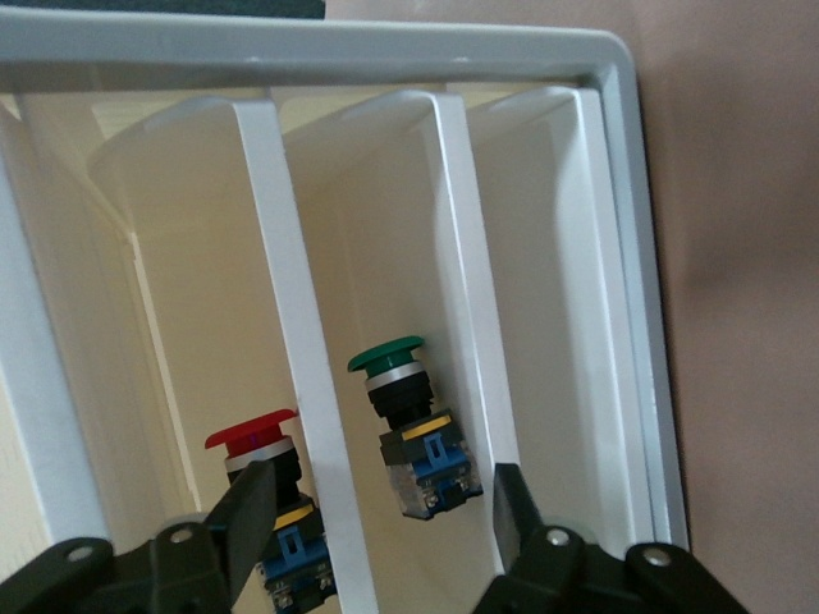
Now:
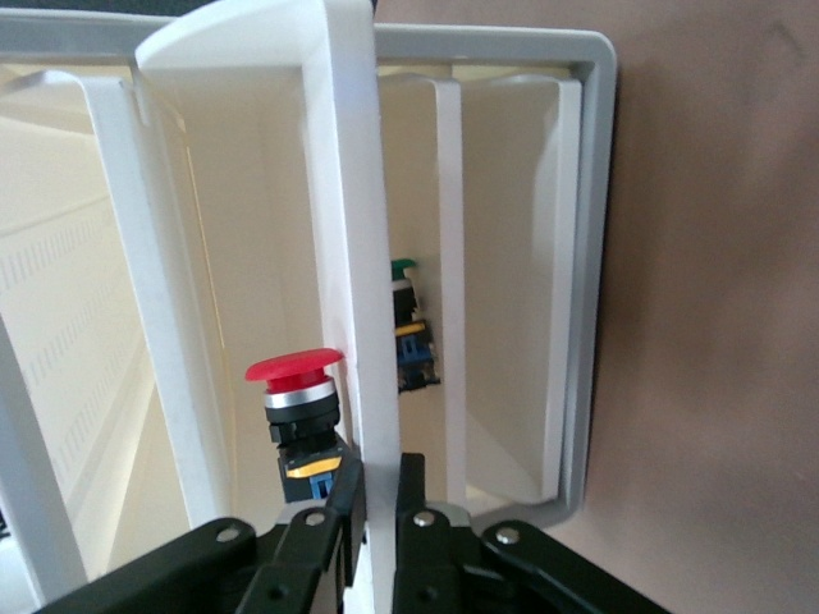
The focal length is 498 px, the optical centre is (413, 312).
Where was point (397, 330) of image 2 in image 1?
[416, 429]
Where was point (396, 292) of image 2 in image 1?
[406, 379]
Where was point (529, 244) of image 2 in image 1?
[560, 297]
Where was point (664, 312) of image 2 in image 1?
[775, 345]
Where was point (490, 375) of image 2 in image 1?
[532, 473]
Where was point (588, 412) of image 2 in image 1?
[681, 501]
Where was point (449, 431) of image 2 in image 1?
hidden
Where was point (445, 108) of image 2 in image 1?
[448, 126]
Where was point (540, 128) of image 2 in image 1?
[554, 154]
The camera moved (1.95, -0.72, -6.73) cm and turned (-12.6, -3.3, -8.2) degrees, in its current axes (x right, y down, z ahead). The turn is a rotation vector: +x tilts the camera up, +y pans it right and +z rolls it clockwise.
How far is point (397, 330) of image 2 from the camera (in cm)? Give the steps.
Match in image 1: (416, 429)
Lens distortion: small
Without the rotation = (416, 429) rotated by (12.6, 3.3, 8.2) degrees = (436, 319)
Disparity in x = 436 − 397 = 39 px
Pixels from centre = 436 − 413 = 23 px
Depth = (focal length × move right − pixels from centre × move ahead) ÷ disparity = (498 × 1.95 − 23 × (-6.73)) ÷ 39 = (971.1 − (-154.79)) ÷ 39 = 1125.89 ÷ 39 = 28.9 cm
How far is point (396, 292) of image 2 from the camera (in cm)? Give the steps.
Match in image 1: (406, 379)
Lens distortion: small
Without the rotation = (406, 379) rotated by (12.6, 3.3, 8.2) degrees = (433, 270)
Disparity in x = 433 − 396 = 37 px
Pixels from centre = 433 − 413 = 20 px
Depth = (focal length × move right − pixels from centre × move ahead) ÷ disparity = (498 × 1.95 − 20 × (-6.73)) ÷ 37 = (971.1 − (-134.6)) ÷ 37 = 1105.7 ÷ 37 = 29.9 cm
